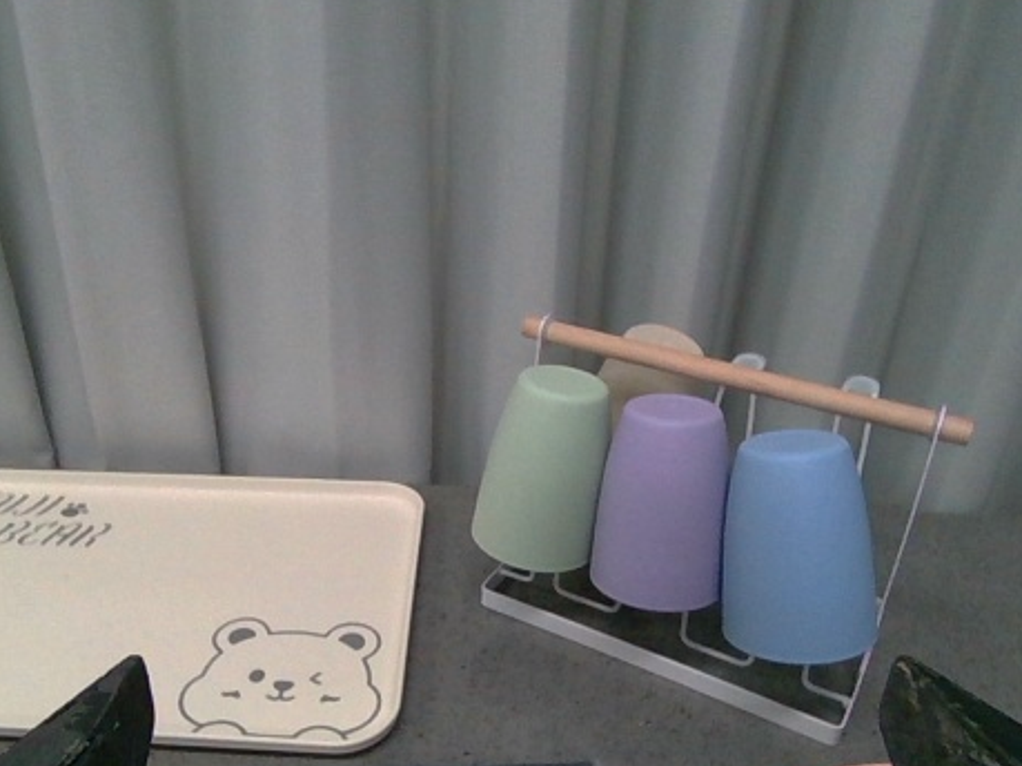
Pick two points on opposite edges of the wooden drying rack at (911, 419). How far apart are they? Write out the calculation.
Actual span ~ 26.0 cm
Edges: (523, 321), (971, 432)
Apparent span = sqrt((971 - 523)**2 + (432 - 321)**2) = 462 px
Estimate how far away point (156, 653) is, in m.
0.545
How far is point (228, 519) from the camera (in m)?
0.679
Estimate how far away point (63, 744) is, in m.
0.082
